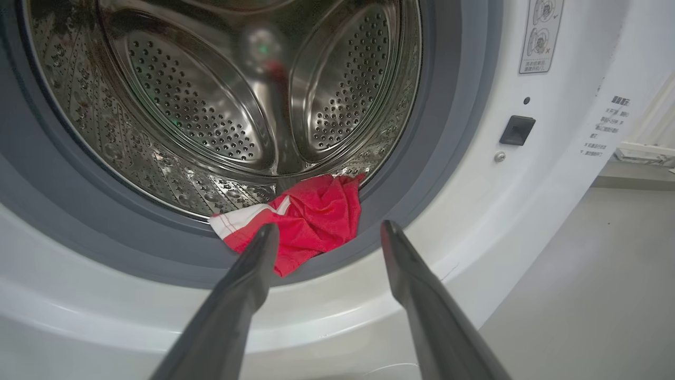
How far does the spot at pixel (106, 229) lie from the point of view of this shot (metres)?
About 0.191m.
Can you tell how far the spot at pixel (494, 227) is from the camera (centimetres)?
Roughly 23.4cm from the viewpoint.
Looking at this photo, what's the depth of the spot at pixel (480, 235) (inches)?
Roughly 9.4in from the viewpoint.
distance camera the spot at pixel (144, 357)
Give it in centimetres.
20.5cm or so.
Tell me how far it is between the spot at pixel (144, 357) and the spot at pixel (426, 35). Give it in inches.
Roughly 13.4in.
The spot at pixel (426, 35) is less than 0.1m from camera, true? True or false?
False
